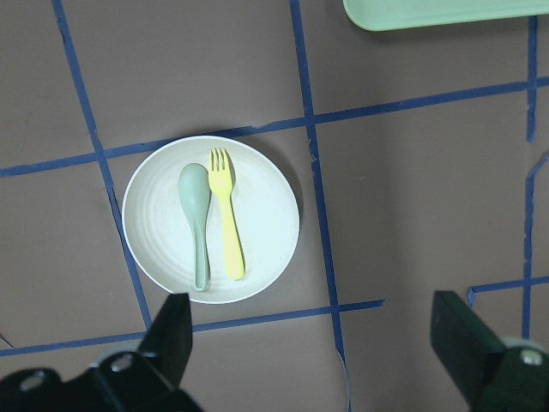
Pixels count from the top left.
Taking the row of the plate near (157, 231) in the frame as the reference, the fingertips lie below it.
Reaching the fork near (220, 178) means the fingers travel 86 millimetres to the left, 9 millimetres up and 289 millimetres forward.
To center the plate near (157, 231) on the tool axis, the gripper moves 166 millimetres to the left and 58 millimetres down.
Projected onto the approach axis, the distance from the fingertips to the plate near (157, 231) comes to 308 millimetres.
